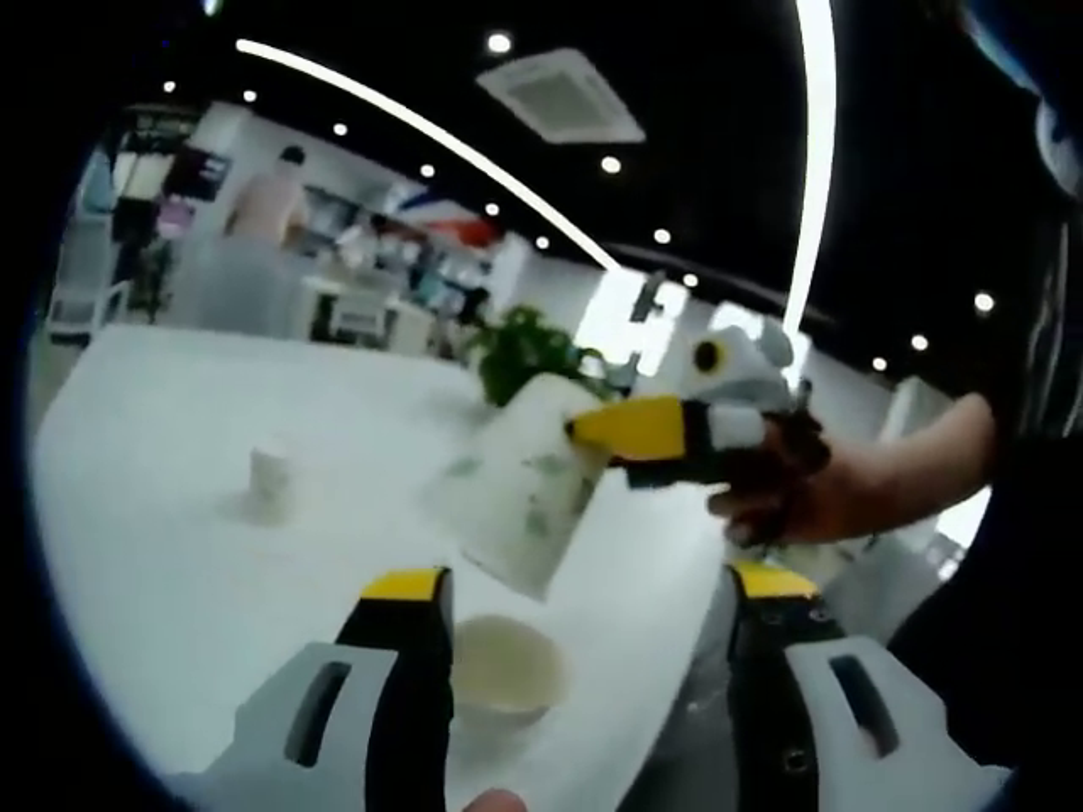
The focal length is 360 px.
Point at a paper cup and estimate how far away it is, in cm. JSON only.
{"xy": [513, 498], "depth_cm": 12.7}
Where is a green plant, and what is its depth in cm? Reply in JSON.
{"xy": [520, 347], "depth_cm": 76.0}
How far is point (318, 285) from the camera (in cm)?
212.6
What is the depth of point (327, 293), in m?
2.149
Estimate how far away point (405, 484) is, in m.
0.471
